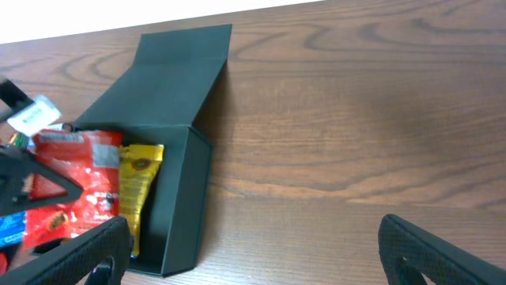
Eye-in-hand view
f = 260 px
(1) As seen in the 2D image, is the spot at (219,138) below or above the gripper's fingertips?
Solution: above
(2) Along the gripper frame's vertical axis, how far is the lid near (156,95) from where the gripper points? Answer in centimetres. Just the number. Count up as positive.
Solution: -3.1
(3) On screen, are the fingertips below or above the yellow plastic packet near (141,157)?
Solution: below
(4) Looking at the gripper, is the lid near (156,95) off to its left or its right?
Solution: left
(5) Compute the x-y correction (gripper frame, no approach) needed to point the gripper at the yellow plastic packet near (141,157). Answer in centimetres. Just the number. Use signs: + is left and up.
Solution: [17.1, -11.5]
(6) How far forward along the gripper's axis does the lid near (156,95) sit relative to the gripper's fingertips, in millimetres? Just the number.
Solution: 326
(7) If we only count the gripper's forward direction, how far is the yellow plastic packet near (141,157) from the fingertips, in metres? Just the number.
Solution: 0.276
